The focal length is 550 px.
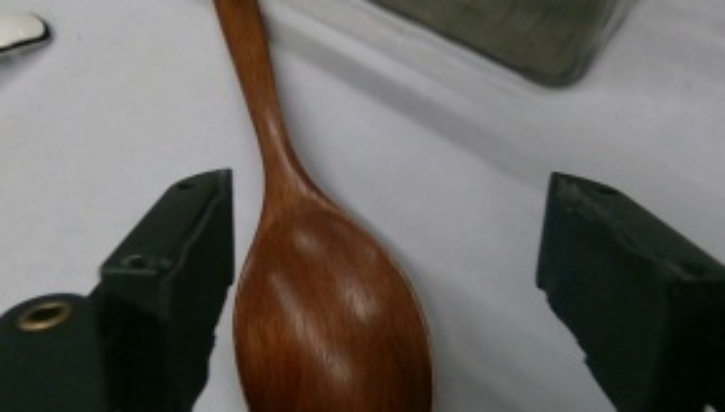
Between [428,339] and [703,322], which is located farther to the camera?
[428,339]

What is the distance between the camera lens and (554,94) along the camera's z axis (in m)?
0.154

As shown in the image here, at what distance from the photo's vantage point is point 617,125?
0.147m

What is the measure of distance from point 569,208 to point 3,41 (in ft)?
0.607

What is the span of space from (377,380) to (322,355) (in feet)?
0.034

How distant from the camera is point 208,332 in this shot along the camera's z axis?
0.261ft

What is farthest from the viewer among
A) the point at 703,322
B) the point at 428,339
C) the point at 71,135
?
the point at 71,135

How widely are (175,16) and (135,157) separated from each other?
5.7 centimetres

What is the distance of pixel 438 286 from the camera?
0.435 ft

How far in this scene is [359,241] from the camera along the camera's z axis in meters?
0.117

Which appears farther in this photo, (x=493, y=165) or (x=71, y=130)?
(x=71, y=130)

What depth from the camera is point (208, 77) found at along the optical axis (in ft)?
0.557

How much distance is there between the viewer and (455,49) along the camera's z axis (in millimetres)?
165

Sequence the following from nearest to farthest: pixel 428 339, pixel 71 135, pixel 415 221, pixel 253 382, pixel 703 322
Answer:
pixel 703 322
pixel 253 382
pixel 428 339
pixel 415 221
pixel 71 135

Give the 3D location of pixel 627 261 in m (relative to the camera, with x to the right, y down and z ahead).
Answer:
(0.036, 0.007, 0.077)

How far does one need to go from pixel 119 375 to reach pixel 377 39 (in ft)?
0.428

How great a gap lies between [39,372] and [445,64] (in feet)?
0.446

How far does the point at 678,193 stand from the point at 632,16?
2.43 inches

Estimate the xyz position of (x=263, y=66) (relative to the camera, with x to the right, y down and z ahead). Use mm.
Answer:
(-30, -42, 162)

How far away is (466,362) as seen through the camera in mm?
126

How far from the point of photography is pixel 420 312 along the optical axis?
125 millimetres

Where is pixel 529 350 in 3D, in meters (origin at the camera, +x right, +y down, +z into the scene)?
(0.036, 0.031, 0.125)

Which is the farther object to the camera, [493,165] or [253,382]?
[493,165]
